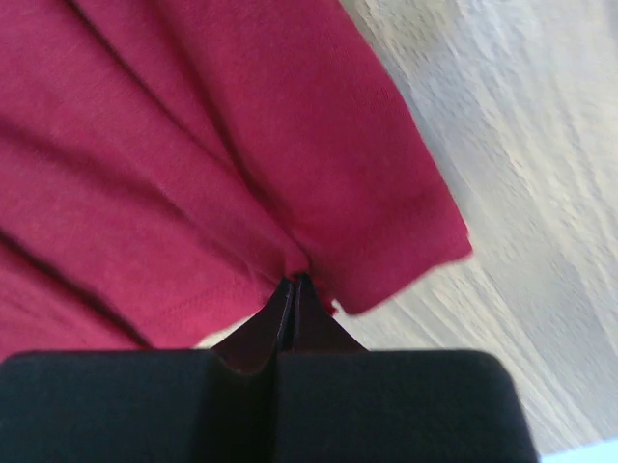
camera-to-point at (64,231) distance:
5.6 in
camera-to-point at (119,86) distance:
4.3 in
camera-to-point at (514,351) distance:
7.6 in
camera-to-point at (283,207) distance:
5.2 in
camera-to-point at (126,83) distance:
4.3 in
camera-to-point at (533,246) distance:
5.9 in
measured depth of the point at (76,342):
7.0 in
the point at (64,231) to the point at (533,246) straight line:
7.2 in
